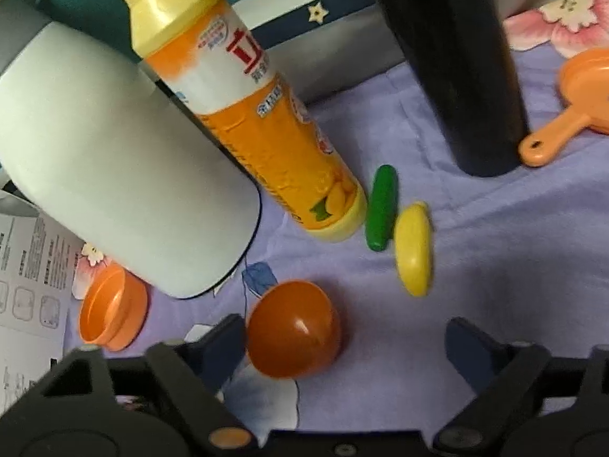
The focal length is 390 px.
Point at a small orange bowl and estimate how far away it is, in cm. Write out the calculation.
Location: (295, 325)
Endpoints: (292, 280), (295, 377)
Span in pixels = √((295 − 292)² + (377 − 280)²) = 97 px
Physical span ≈ 6.2 cm
Distance from the camera = focal length × physical span / span in pixels = 390 × 6.2 / 97 = 24.9 cm
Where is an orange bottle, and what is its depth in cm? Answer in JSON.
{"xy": [189, 34], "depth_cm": 16.2}
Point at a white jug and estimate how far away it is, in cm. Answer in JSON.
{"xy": [80, 130], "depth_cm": 21.5}
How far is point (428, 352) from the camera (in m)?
0.22
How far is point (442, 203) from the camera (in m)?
0.27
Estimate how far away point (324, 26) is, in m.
0.27
